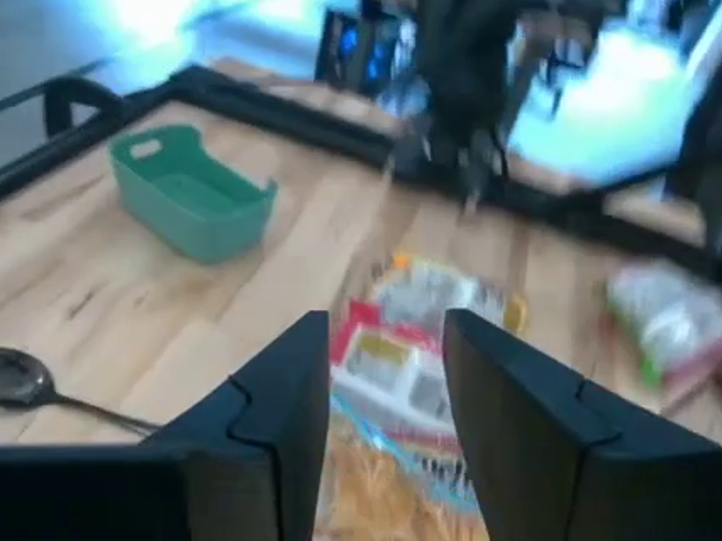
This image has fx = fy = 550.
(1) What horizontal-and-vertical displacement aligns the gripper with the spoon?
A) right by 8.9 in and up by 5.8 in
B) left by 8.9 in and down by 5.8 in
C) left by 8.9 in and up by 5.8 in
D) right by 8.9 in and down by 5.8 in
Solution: B
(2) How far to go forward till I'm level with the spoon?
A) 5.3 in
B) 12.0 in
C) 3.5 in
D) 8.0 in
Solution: D
